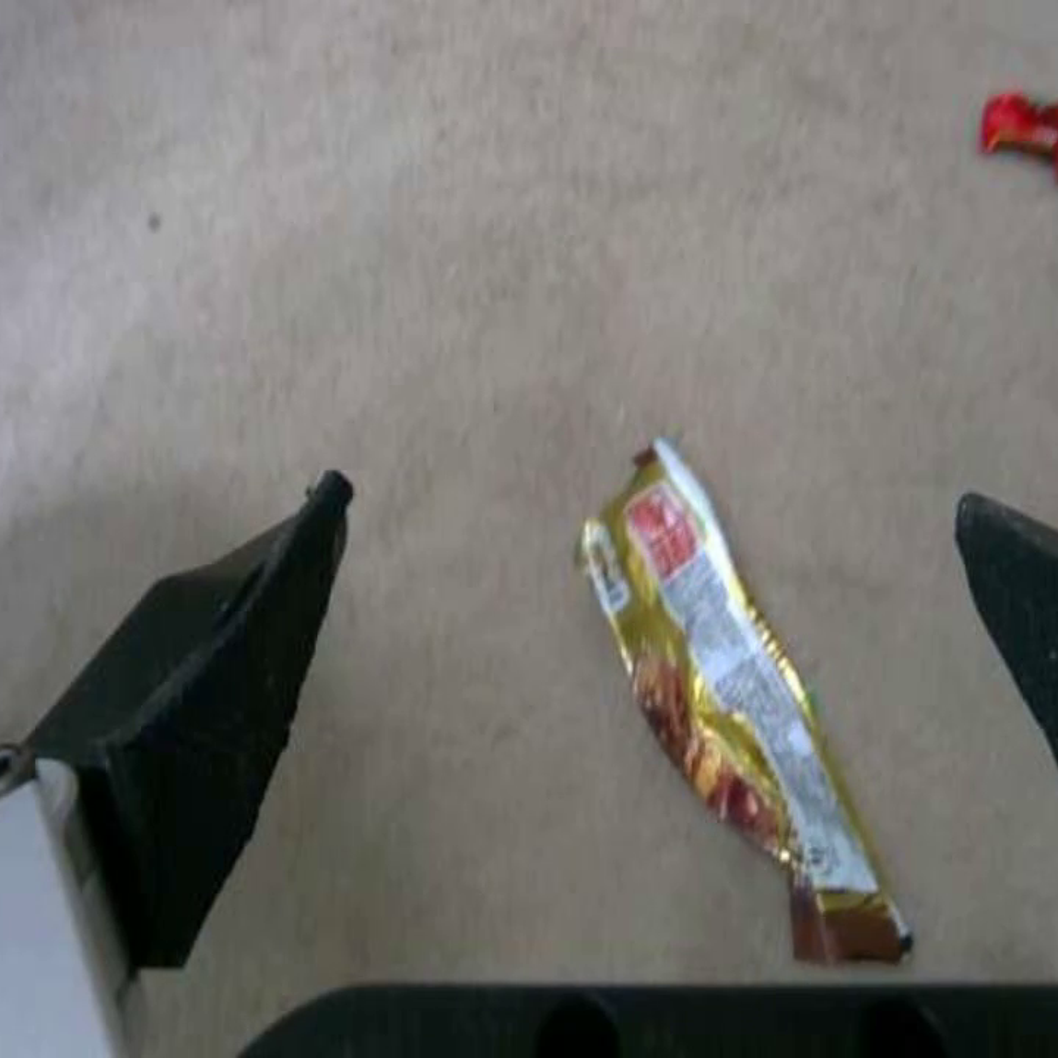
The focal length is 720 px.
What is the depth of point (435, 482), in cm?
40.5
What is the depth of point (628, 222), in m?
0.44
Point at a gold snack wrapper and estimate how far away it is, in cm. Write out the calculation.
Pixel: (719, 692)
Opposite edges: (668, 756), (804, 686)
Size in the image = √((804 − 668)² + (756 − 686)²) = 153 px
Actual size ≈ 6.9 cm
Depth = focal length × actual size / size in the image = 720 × 6.9 / 153 = 32.5 cm
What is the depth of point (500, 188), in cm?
46.5
